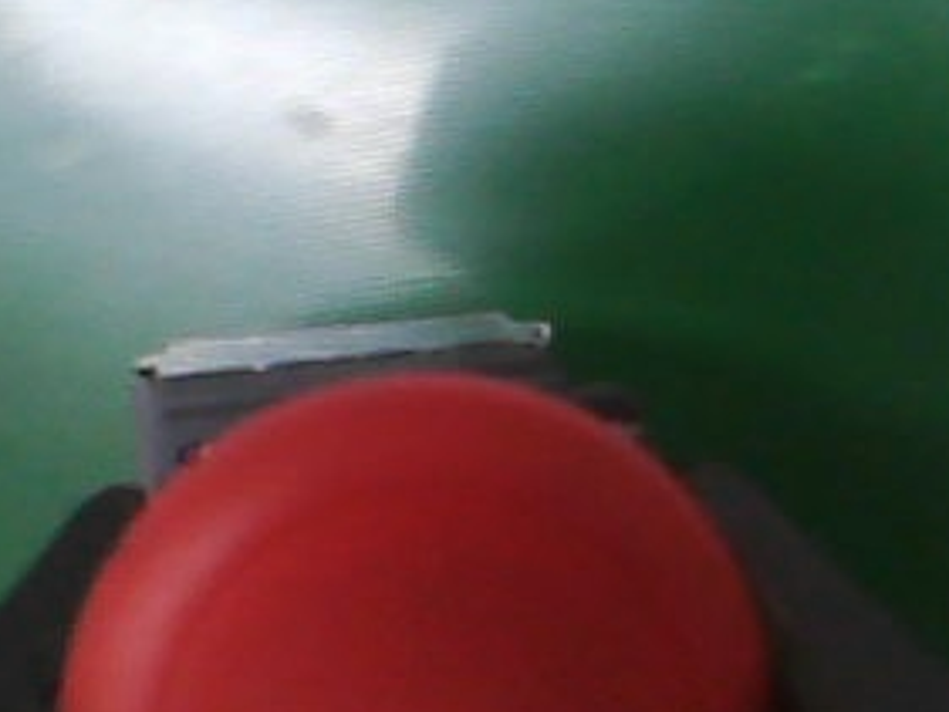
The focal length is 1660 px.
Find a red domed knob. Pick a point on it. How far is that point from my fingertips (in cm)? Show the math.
Where the fingertips would meet: at (437, 609), depth ≈ 11.7 cm
Red domed knob: at (417, 683), depth ≈ 7.9 cm
Forward = object depth − fingertip depth = 7.9 − 11.7 = -3.8 cm
Right of the fingertips ≈ -0.2 cm
Down from the fingertips ≈ -0.7 cm
Total distance = √(forward² + right² + down²) = √((-3.8)² + (-0.2)² + (-0.7)²) = 3.9 cm
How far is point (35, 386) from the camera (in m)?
0.20
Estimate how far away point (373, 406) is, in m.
0.09
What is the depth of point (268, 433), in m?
0.09
